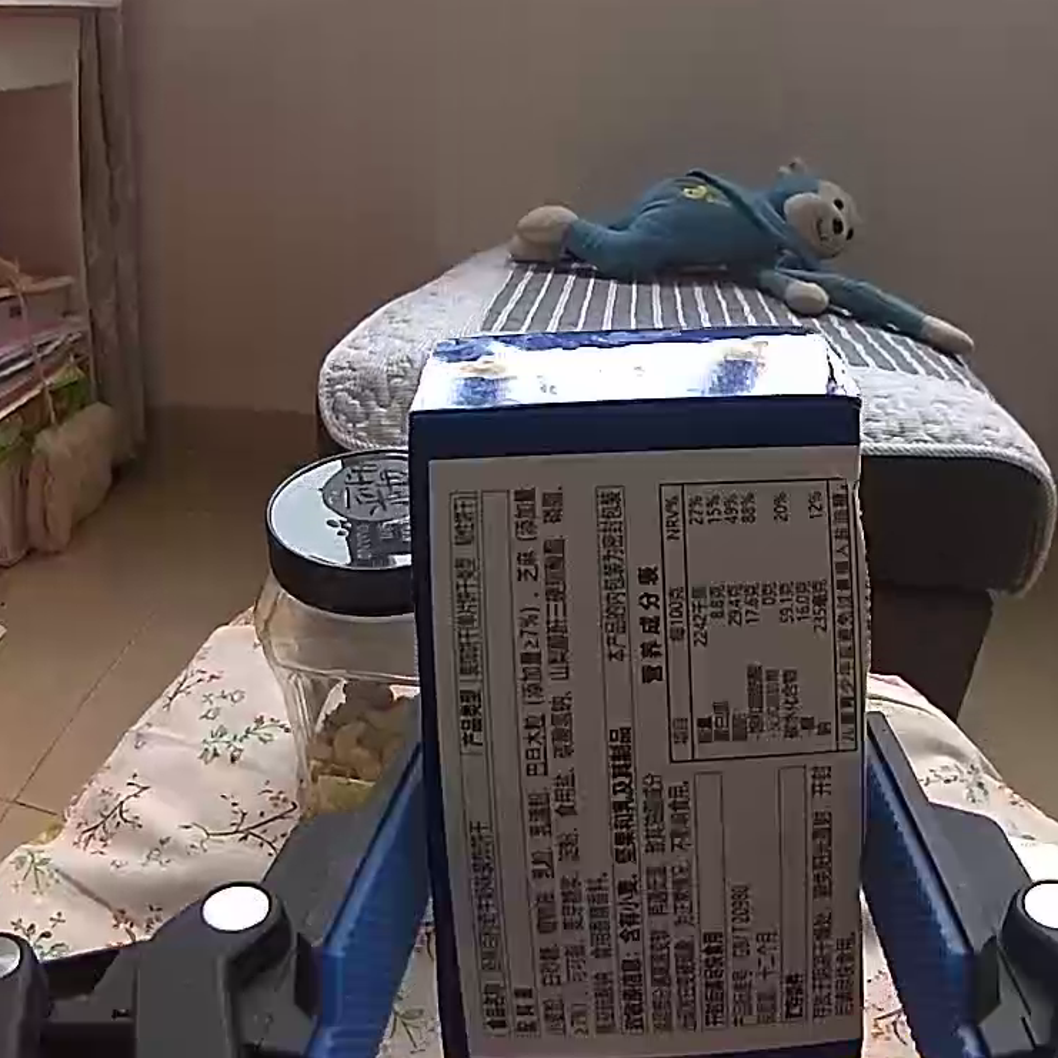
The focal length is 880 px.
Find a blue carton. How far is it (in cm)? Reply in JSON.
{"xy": [637, 533], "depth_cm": 10.5}
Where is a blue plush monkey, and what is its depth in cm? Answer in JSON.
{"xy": [773, 236], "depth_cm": 88.9}
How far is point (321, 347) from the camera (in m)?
1.234
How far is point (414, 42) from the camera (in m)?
1.033
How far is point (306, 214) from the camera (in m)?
1.140
